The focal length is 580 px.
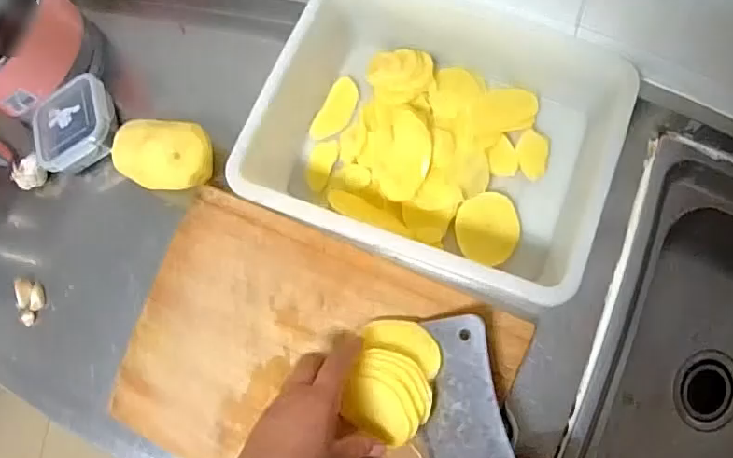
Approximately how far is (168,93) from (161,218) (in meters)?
0.18

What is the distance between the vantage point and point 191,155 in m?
0.54

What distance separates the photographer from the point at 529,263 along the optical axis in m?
0.52

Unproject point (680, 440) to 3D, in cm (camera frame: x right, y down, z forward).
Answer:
(41.8, 27.3, 64.4)

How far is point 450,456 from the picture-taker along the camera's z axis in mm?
458

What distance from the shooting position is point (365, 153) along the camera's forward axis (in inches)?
21.86

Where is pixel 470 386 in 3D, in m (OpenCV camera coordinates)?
(0.086, 0.131, 0.461)

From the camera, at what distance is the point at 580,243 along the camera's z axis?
0.44m

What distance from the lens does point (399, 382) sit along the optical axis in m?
0.46

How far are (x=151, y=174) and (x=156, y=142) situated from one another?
0.04 m

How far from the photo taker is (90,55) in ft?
2.11

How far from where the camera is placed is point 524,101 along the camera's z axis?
555 mm

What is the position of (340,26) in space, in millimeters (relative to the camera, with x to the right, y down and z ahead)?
(-28, -210, 567)

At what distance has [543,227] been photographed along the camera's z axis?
525 millimetres

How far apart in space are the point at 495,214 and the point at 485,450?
210 mm

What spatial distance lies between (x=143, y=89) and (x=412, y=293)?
0.45 meters

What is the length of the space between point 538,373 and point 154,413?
1.222 feet
